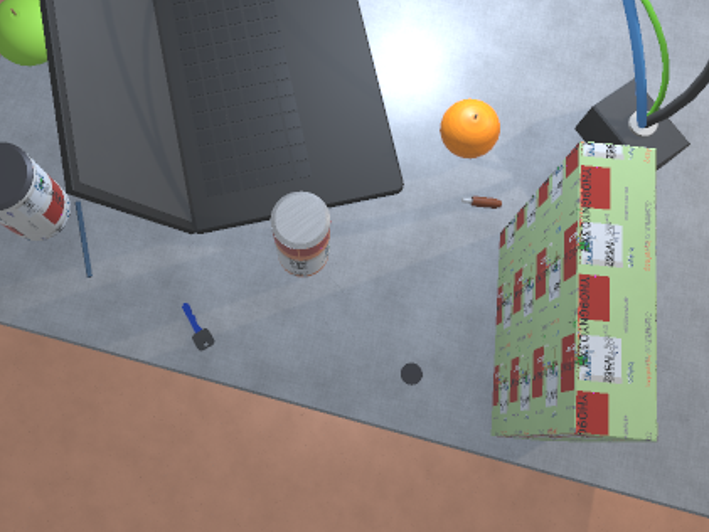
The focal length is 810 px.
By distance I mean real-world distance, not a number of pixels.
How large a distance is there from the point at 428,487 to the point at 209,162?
98.4 cm

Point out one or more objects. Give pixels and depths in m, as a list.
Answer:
- can [302,233]: 0.709 m
- laptop [204,68]: 0.867 m
- box [580,303]: 0.566 m

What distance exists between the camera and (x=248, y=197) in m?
0.840

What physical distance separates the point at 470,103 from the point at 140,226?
36.5 centimetres

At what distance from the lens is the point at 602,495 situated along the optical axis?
1624mm

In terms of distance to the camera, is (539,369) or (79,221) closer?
(539,369)

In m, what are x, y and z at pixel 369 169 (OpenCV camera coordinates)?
(0.016, -0.102, 0.852)

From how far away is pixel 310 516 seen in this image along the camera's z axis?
1592 mm

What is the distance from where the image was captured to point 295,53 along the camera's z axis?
2.876 ft

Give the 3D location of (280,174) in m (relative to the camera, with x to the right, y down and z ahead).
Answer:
(-0.078, -0.096, 0.846)

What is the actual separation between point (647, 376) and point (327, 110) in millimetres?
451

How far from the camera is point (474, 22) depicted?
90.6 centimetres

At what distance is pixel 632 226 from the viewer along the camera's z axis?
0.580m

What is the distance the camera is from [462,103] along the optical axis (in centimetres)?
83.2

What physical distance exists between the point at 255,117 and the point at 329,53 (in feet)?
0.360

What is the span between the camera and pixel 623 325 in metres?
0.565

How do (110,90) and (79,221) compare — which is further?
(79,221)
